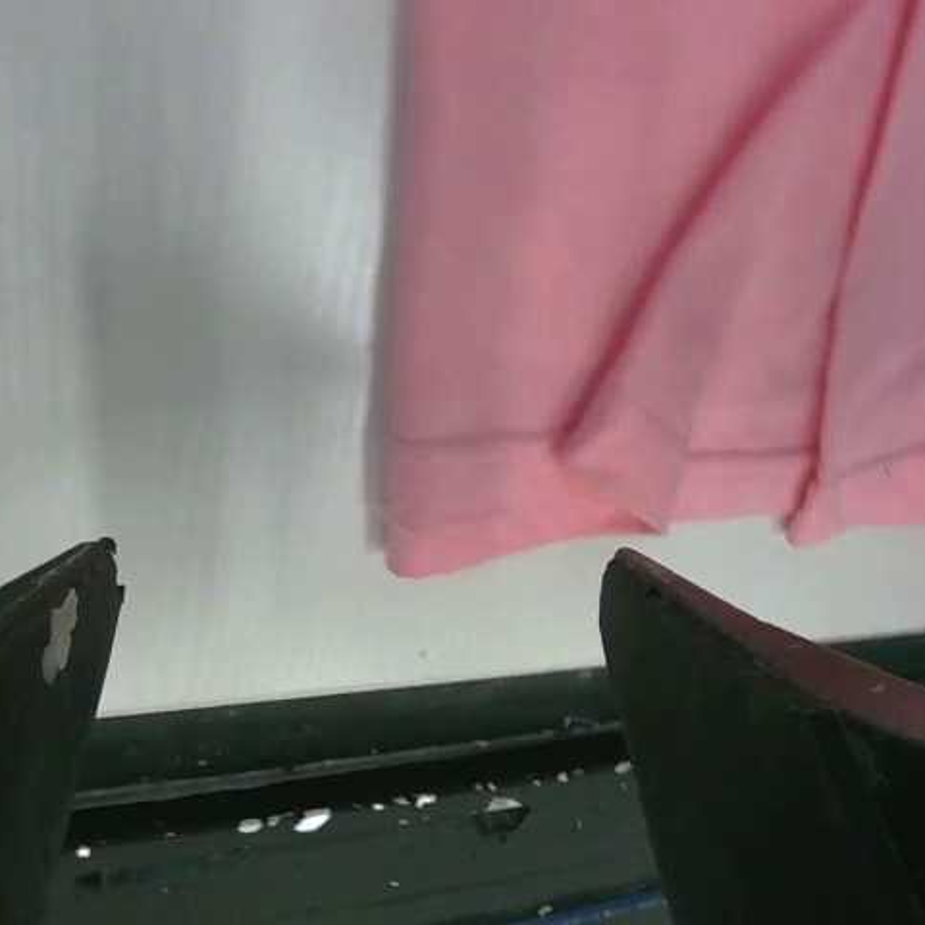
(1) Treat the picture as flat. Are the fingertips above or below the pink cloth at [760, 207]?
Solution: In the picture, the fingertips are below the pink cloth at [760, 207].
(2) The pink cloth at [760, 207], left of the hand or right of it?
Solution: Should be right.
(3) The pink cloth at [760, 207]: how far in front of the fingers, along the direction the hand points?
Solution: The pink cloth at [760, 207] is 10.1cm ahead.
